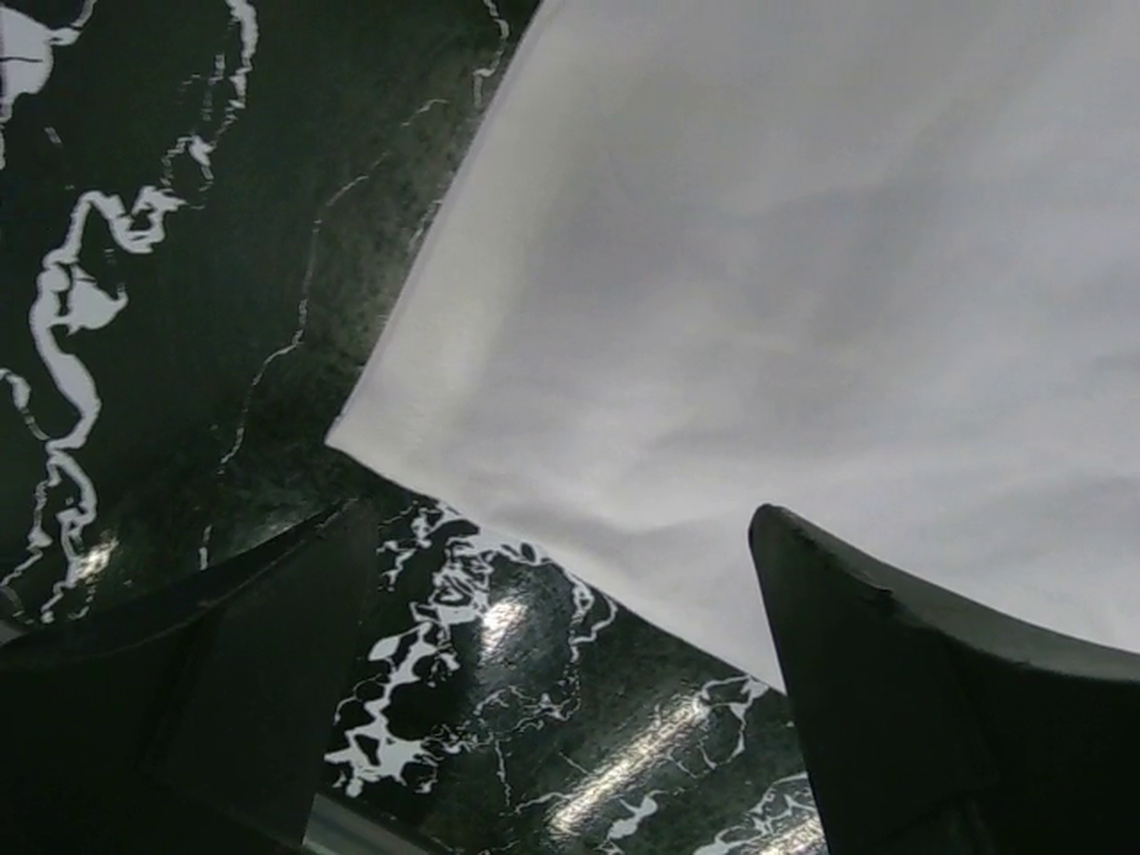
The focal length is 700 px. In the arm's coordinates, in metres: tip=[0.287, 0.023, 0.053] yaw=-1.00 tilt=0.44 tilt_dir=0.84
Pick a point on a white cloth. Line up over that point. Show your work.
White cloth: pixel (802, 253)
Going straight down, the gripper lands at: (585, 438)
Error right in the image ≈ 0.050 m
Error up in the image ≈ 0.051 m
Image right, in the arm's axes = (cos(yaw), sin(yaw)) = (cos(-1.00), sin(-1.00)) = (0.540, -0.841)
Image up, in the arm's axes = (-sin(yaw), cos(yaw)) = (0.841, 0.540)
Move = error right × image right + error up × image up = 0.050 × (0.540, -0.841) + 0.051 × (0.841, 0.540) = (0.070, -0.015) m
Target = tip + move = (0.287, 0.023) + (0.070, -0.015) = (0.357, 0.008) m
Distance to move = √(0.070² + (-0.015)²) = 0.072 m
Lined up before moving (within 0.02 m)? 0.072 ≥ 0.02, so no
